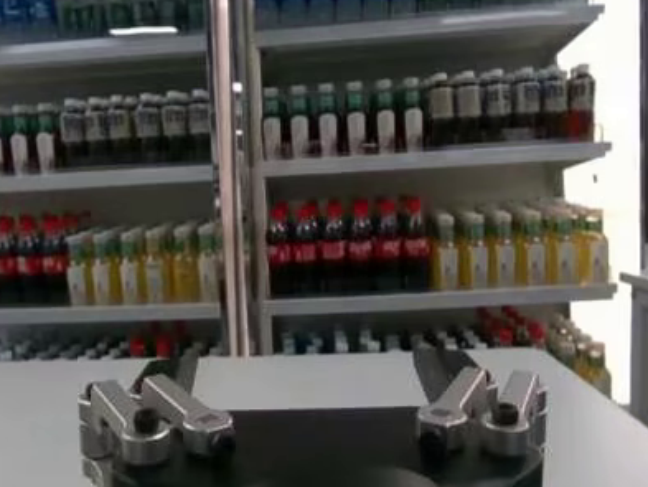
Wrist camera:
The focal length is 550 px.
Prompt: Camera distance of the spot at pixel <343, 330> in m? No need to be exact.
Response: 1.6 m.

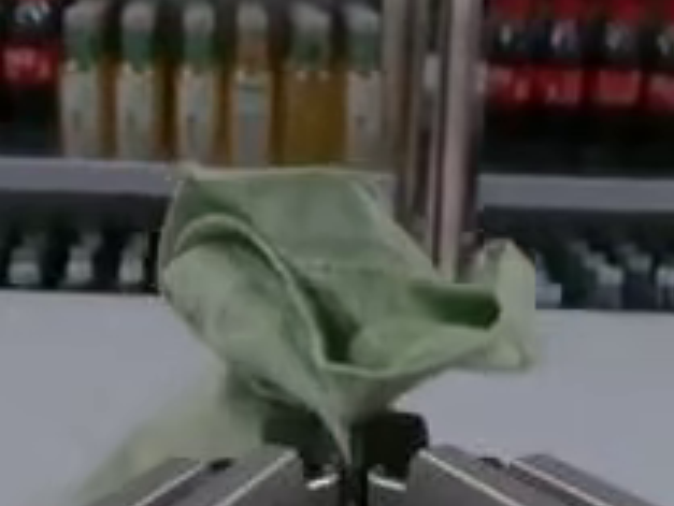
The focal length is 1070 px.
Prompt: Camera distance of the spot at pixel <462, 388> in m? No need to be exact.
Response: 0.5 m.

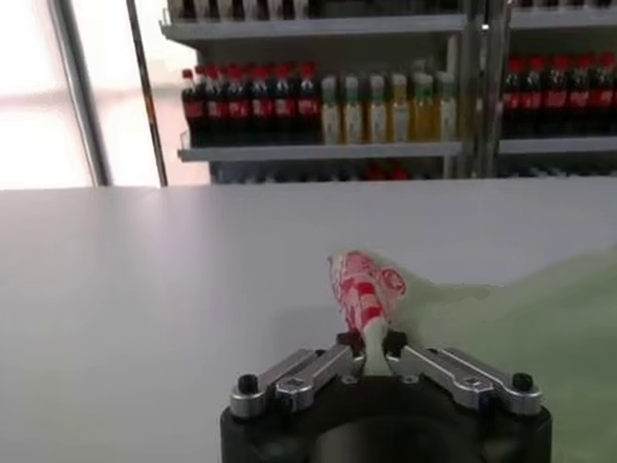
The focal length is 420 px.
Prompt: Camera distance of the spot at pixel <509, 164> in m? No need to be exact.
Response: 1.5 m.

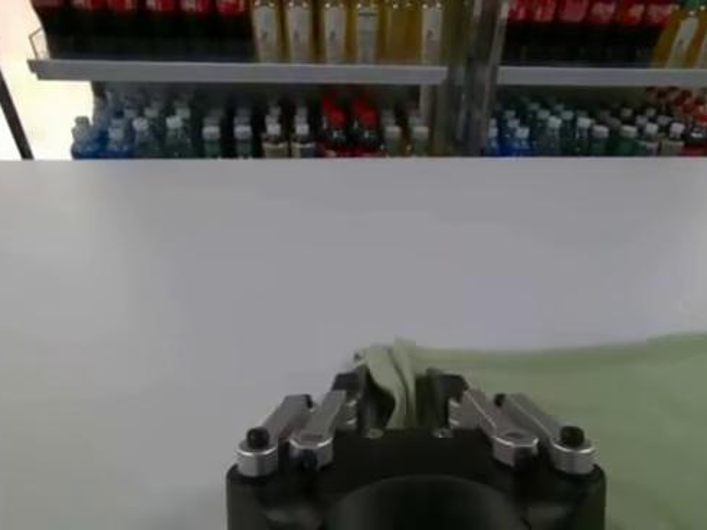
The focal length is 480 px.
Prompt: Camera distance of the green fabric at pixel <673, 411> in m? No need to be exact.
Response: 0.2 m.

